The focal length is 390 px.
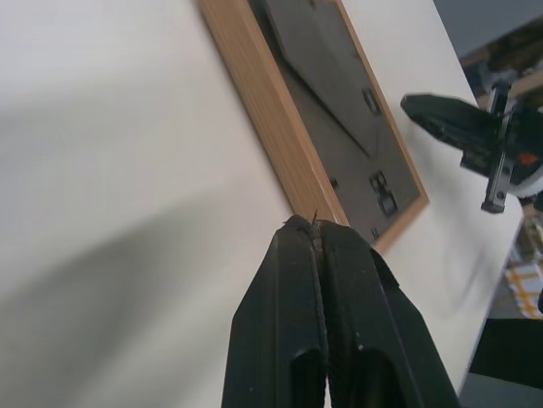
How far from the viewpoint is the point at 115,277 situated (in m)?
0.14

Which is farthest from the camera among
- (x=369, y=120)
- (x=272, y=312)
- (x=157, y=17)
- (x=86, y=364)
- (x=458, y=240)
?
(x=458, y=240)

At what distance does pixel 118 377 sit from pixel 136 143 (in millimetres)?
88

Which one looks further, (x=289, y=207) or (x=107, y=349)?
(x=289, y=207)

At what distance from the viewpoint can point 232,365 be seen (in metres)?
0.06

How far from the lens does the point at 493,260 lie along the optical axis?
0.43 m

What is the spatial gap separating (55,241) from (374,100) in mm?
214

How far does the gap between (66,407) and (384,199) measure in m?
0.19

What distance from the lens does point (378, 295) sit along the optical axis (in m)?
0.07

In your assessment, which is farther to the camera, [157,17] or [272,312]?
[157,17]

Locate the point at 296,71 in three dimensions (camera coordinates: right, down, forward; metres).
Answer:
(0.013, -0.071, 0.202)

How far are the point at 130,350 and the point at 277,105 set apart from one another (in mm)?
127

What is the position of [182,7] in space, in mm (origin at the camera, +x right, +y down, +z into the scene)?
(-46, -103, 197)

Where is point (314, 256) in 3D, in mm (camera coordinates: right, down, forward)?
(9, 11, 78)

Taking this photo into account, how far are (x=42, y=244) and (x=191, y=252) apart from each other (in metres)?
0.06

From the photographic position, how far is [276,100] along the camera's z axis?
7.54 inches

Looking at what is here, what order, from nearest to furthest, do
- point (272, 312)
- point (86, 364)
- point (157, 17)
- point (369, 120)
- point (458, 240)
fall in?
point (272, 312) → point (86, 364) → point (157, 17) → point (369, 120) → point (458, 240)

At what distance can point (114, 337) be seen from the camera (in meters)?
0.13

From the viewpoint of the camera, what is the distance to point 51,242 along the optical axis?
0.13 m

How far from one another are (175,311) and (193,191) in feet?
0.17

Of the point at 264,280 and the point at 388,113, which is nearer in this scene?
the point at 264,280

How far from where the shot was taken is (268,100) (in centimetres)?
19.4

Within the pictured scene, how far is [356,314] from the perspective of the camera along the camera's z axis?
6.3 cm
